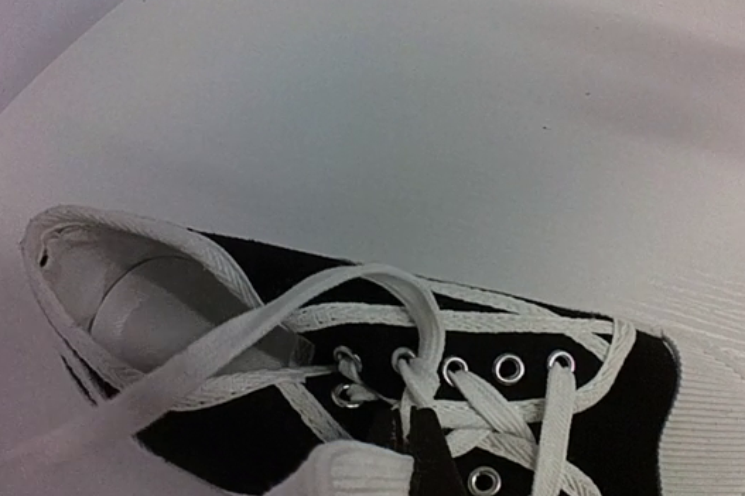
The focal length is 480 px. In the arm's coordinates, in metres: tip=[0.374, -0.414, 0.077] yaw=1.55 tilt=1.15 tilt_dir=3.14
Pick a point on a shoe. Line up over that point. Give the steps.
Shoe: pixel (382, 396)
Spot straight below the gripper: (418, 468)
Gap right in the picture ≈ -0.006 m
Gap up in the picture ≈ 0.012 m
Picture right, in the arm's axes = (cos(yaw), sin(yaw)) = (cos(1.55), sin(1.55)) = (0.021, 1.000)
Picture up, in the arm's axes = (-sin(yaw), cos(yaw)) = (-1.000, 0.021)
Move = gap right × picture right + gap up × picture up = -0.006 × (0.021, 1.000) + 0.012 × (-1.000, 0.021) = (-0.012, -0.006) m
Target = tip + move = (0.374, -0.414) + (-0.012, -0.006) = (0.362, -0.420) m
Distance to move = √((-0.012)² + (-0.006)²) = 0.013 m
Lined up before moving (within 0.02 m)? 0.013 < 0.02, so yes
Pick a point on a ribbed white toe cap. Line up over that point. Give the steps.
Ribbed white toe cap: pixel (718, 438)
Spot straight below the gripper: (418, 468)
Gap right in the picture ≈ 0.090 m
Gap up in the picture ≈ -0.007 m, after correcting for the viewing angle (in raw pixels, the point is above the landing spot)
Picture right, in the arm's axes = (cos(yaw), sin(yaw)) = (cos(1.55), sin(1.55)) = (0.021, 1.000)
Picture up, in the arm's axes = (-sin(yaw), cos(yaw)) = (-1.000, 0.021)
Move = gap right × picture right + gap up × picture up = 0.090 × (0.021, 1.000) + (-0.007) × (-1.000, 0.021) = (0.009, 0.090) m
Target = tip + move = (0.374, -0.414) + (0.009, 0.090) = (0.383, -0.324) m
Distance to move = √(0.009² + 0.090²) = 0.090 m
Lined up before moving (within 0.02 m)? 0.090 ≥ 0.02, so no
